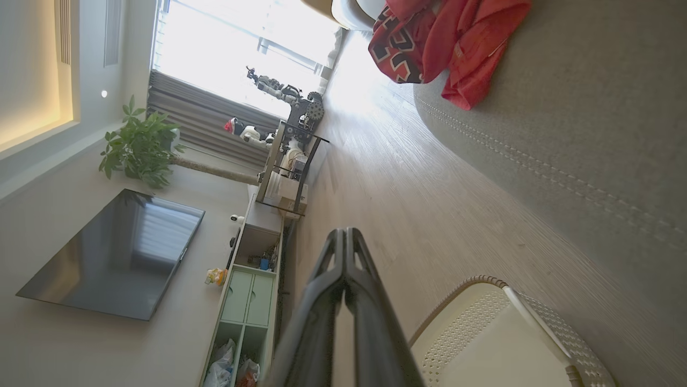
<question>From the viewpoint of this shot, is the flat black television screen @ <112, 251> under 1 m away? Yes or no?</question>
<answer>No</answer>
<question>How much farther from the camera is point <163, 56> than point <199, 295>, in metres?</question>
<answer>1.53</answer>
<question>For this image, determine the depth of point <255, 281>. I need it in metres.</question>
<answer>1.95</answer>
